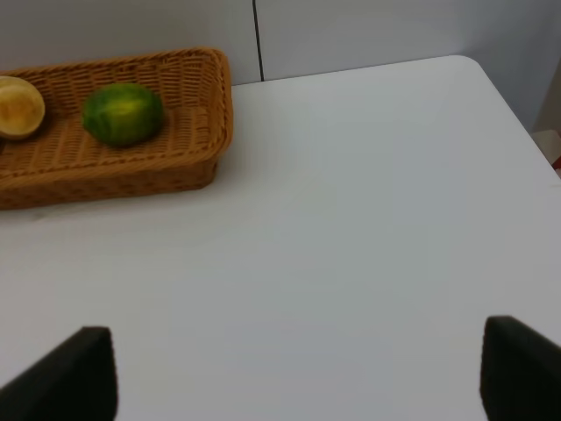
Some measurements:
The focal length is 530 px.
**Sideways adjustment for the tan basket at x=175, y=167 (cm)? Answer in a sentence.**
The left-right offset of the tan basket at x=175, y=167 with respect to the end effector is 8.8 cm left.

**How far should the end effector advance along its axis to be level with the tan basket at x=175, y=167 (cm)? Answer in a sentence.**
The forward distance from the fingertips along the gripper's axis to the tan basket at x=175, y=167 is 36.5 cm.

